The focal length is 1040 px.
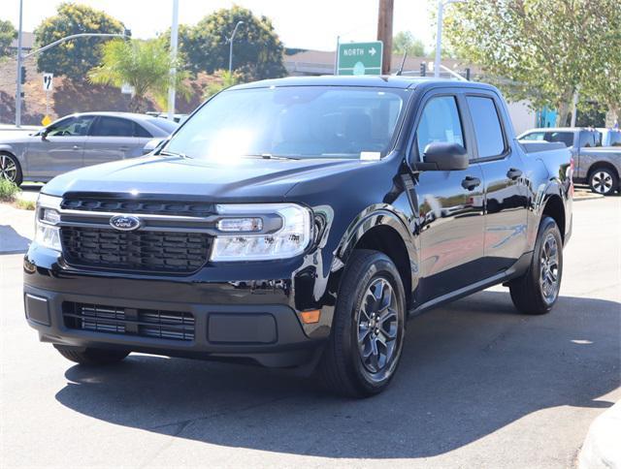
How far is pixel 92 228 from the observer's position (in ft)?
17.8

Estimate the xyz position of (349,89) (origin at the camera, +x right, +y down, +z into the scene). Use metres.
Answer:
(0.26, -0.95, 6.82)

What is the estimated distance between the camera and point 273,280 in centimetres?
512

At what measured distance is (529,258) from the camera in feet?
27.1

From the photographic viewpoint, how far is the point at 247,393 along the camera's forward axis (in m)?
5.89

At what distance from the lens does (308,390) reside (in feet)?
19.6

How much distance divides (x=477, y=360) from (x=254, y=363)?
7.18 feet

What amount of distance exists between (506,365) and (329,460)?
2.40 m

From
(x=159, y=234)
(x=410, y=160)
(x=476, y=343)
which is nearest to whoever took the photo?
(x=159, y=234)

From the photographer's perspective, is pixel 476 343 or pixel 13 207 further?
pixel 13 207

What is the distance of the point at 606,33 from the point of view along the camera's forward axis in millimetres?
35656

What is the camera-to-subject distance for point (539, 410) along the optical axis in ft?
18.8

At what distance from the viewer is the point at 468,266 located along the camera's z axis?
7008 millimetres

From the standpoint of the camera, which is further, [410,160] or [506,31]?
[506,31]

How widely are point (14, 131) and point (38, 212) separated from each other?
1996 inches

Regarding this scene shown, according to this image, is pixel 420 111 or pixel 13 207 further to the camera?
pixel 13 207

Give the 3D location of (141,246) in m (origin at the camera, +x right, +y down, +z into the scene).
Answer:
(-0.86, 0.06, 5.30)

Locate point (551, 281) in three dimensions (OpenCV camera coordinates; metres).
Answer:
(2.03, 0.40, 8.79)

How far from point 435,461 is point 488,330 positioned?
335 cm

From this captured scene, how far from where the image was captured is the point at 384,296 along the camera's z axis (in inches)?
232

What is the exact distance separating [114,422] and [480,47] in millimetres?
34809

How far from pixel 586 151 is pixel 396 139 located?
843 inches

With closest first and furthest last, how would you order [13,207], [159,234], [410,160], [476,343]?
[159,234] < [410,160] < [476,343] < [13,207]
